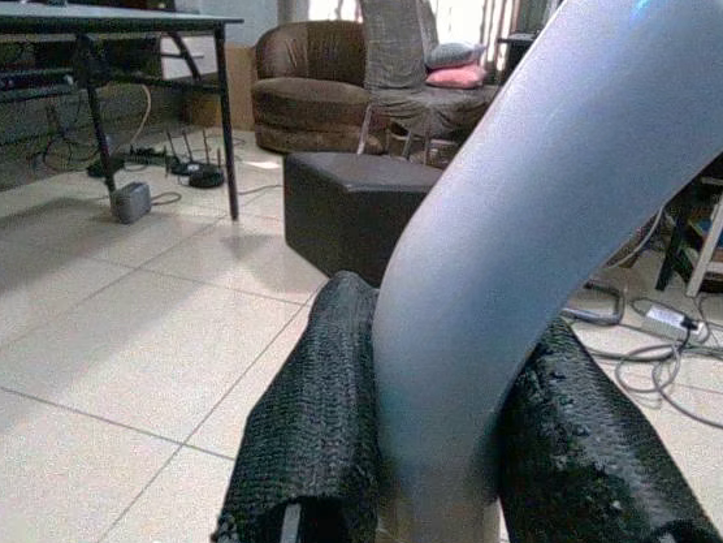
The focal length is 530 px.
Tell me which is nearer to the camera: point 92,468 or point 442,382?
point 442,382

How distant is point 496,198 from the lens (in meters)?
0.060

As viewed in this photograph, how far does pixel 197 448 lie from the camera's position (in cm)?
88.6

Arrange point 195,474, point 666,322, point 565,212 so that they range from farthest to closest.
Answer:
point 666,322 > point 195,474 > point 565,212

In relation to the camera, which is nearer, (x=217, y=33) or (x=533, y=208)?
(x=533, y=208)

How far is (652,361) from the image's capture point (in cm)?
113.9

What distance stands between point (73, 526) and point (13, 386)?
365mm

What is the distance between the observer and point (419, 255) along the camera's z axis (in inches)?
2.59

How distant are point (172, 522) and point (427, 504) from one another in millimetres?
822

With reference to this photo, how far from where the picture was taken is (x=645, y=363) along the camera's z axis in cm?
112.9

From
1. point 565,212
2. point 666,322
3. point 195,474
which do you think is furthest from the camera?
point 666,322

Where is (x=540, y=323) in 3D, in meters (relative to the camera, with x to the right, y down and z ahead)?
(0.021, 0.006, 0.062)

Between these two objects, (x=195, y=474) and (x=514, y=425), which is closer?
(x=514, y=425)

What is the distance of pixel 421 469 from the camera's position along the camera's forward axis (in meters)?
0.071

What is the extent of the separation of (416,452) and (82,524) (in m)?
0.873

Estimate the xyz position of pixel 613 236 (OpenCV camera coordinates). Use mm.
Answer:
(29, -4, 60)

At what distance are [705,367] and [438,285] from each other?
1310mm

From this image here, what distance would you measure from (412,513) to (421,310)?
0.031 metres

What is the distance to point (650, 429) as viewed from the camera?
0.198 feet

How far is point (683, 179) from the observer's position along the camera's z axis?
6.0 centimetres

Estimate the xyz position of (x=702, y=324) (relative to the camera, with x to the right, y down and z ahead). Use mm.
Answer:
(830, 130, 1248)

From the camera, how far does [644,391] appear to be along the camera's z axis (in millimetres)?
1052
